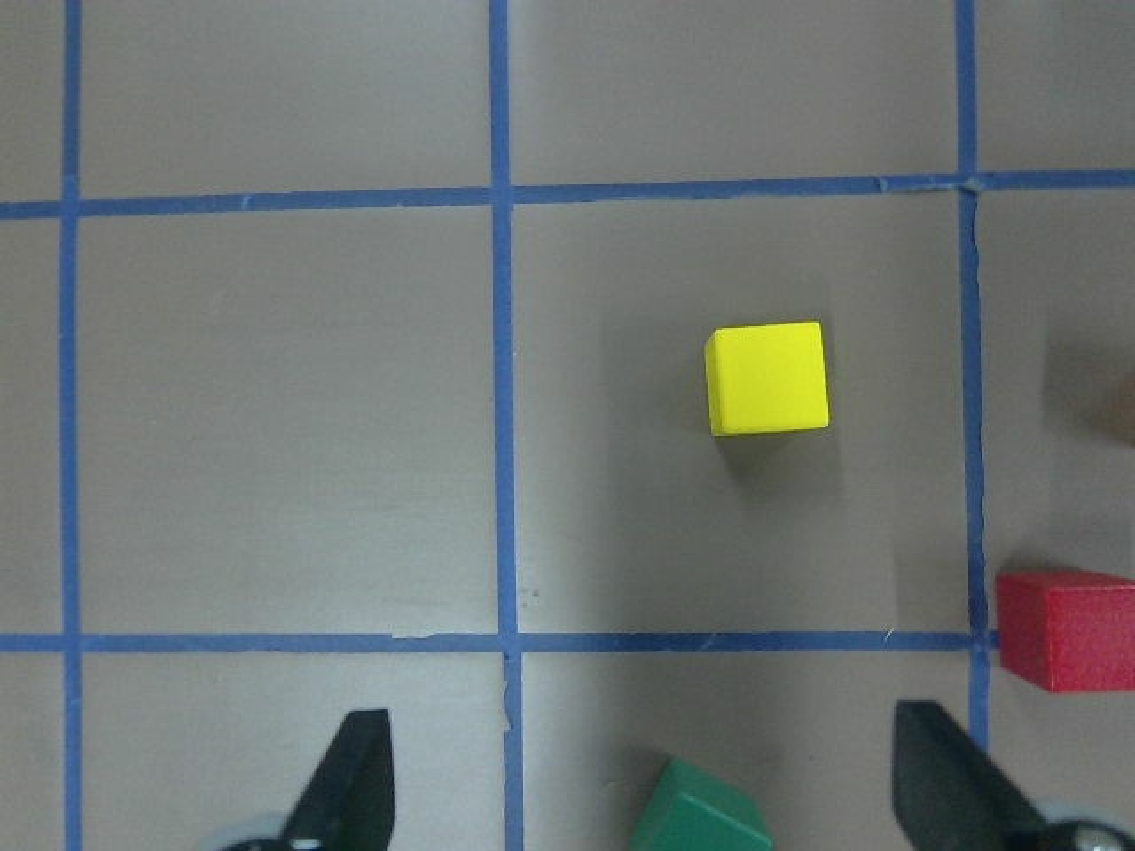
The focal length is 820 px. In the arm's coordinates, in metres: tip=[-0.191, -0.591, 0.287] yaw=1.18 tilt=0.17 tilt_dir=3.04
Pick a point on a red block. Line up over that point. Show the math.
Red block: pixel (1066, 619)
Going straight down, the gripper lands at: (622, 568)
Offset right in the picture ≈ 0.201 m
Offset up in the picture ≈ -0.018 m
Picture right, in the arm's axes = (cos(yaw), sin(yaw)) = (cos(1.18), sin(1.18)) = (0.381, 0.925)
Picture up, in the arm's axes = (-sin(yaw), cos(yaw)) = (-0.925, 0.381)
Move = offset right × picture right + offset up × picture up = 0.201 × (0.381, 0.925) + (-0.018) × (-0.925, 0.381) = (0.093, 0.179) m
New position = tip + move = (-0.191, -0.591) + (0.093, 0.179) = (-0.098, -0.412) m
Length of the move = √(0.093² + 0.179²) = 0.202 m
Lined up already (within 0.02 m)? 0.202 ≥ 0.02, so no
